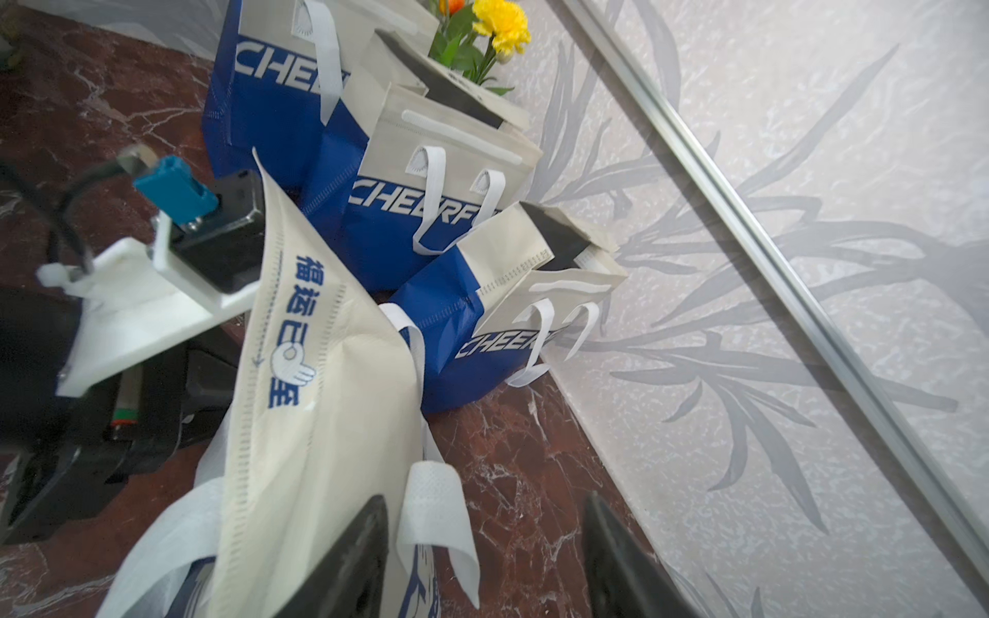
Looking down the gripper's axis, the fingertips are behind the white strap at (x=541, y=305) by 0.230 metres.
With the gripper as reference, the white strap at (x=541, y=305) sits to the right.
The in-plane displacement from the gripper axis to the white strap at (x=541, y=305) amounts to 0.051 metres to the right and 0.052 metres down.
